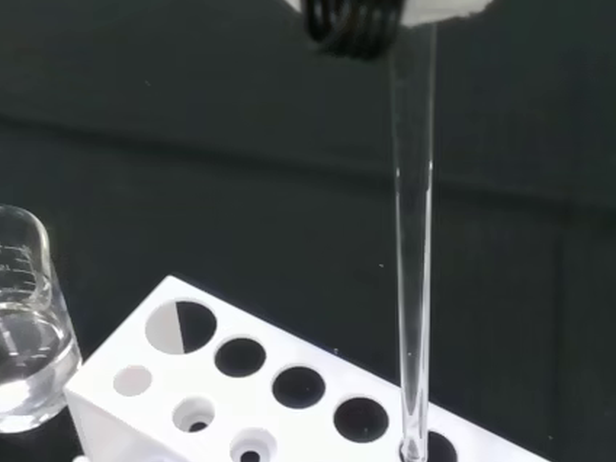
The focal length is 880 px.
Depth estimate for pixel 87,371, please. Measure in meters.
0.366
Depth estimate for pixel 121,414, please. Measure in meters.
0.351
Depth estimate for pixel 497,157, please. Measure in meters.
0.592
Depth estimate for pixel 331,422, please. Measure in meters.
0.349
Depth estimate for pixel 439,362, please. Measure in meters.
0.478
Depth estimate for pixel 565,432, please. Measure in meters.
0.450
